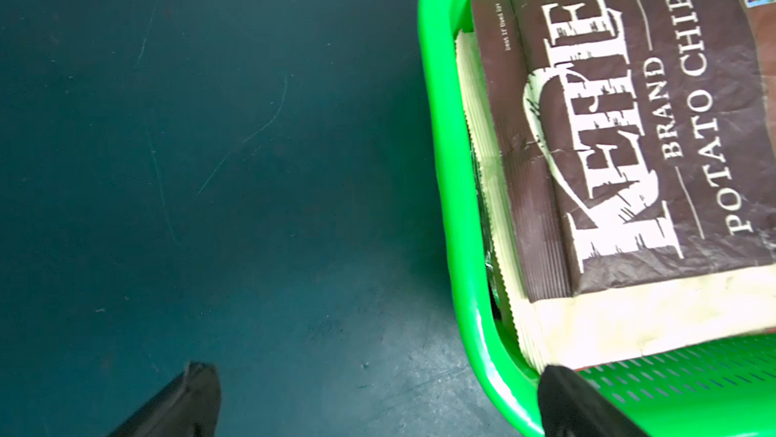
Prompt: Right or left: which way to slide the gripper toward the bright green basket located at 736,393?
Response: To reach the bright green basket located at 736,393, the hand has to go right.

Prompt: How much more forward travel do the fingers need to be level with the bright green basket located at 736,393?
Response: Only counting the approach direction, the bright green basket located at 736,393 is forward of the fingertip plane by 1.6in.

